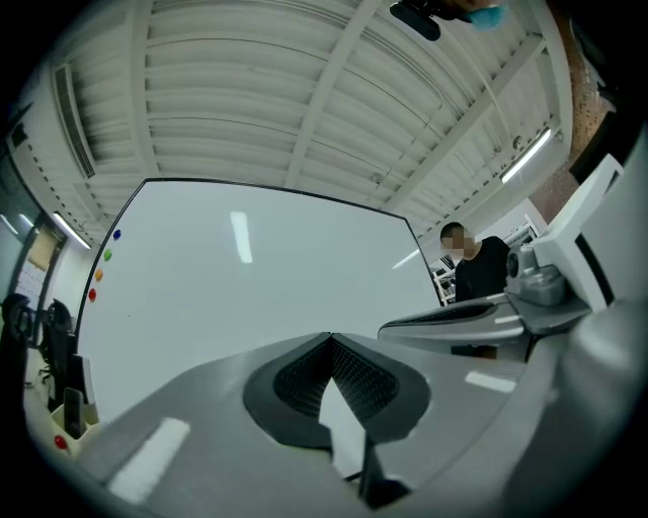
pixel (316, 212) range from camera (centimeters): 51
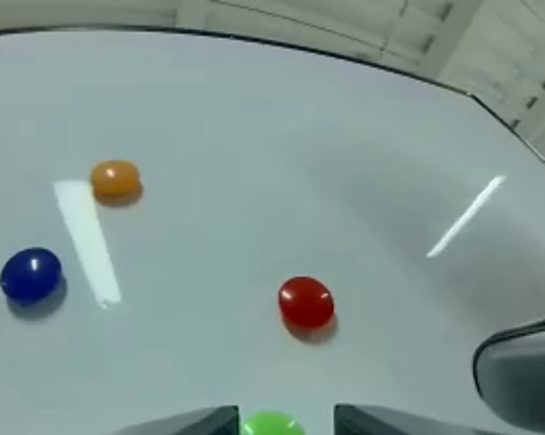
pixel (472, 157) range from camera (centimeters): 37
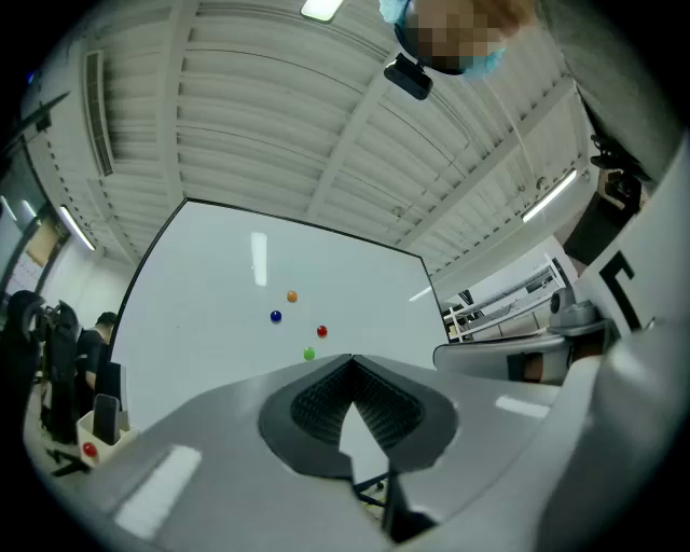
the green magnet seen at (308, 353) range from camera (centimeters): 39
